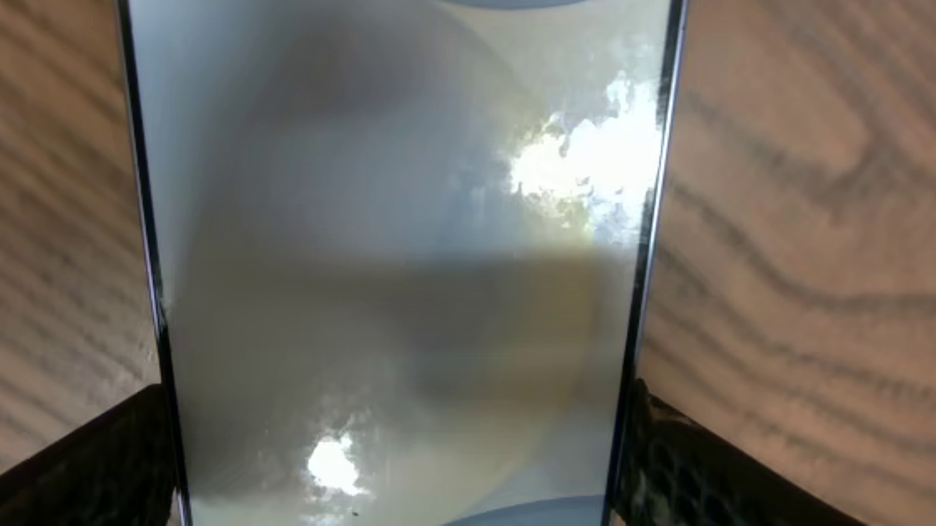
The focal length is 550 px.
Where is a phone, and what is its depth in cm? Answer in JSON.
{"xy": [400, 76], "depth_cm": 7.5}
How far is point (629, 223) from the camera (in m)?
0.081
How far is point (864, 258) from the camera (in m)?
0.093
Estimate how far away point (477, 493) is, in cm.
9.3
